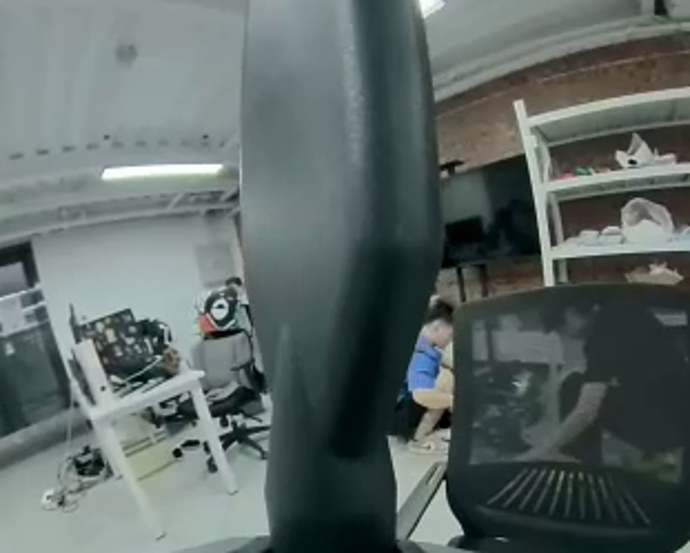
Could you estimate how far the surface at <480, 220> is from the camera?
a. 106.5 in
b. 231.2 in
a
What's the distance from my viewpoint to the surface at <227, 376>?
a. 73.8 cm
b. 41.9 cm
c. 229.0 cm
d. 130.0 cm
c
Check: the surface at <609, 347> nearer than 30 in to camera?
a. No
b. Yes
b
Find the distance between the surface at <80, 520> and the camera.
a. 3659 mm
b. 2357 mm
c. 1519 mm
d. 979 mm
c
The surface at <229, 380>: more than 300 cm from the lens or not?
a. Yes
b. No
b
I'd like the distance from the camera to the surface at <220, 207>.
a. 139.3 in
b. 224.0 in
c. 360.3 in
b
